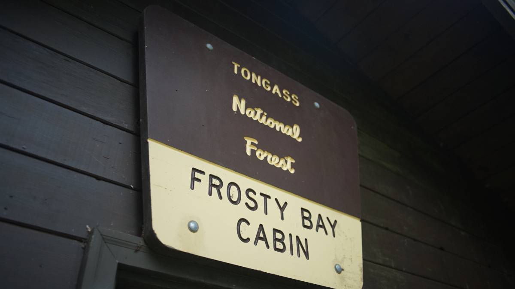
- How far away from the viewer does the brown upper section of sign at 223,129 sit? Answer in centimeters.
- That's 150.6cm.
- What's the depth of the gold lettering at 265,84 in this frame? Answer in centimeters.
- Roughly 168.4cm.
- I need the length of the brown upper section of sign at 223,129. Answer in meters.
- close to 0.568m
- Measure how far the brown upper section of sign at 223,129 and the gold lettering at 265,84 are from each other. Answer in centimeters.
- Roughly 22.9cm in a straight line.
